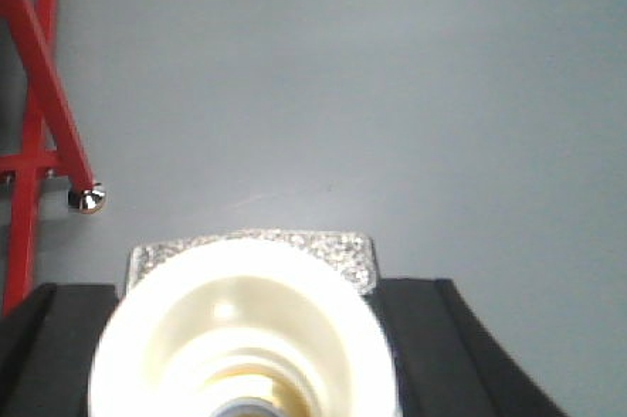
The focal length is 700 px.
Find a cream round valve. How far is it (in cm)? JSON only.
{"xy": [241, 380], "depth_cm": 11.3}
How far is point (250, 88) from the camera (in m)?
1.654
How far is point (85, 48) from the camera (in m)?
1.784
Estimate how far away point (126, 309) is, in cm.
10.8
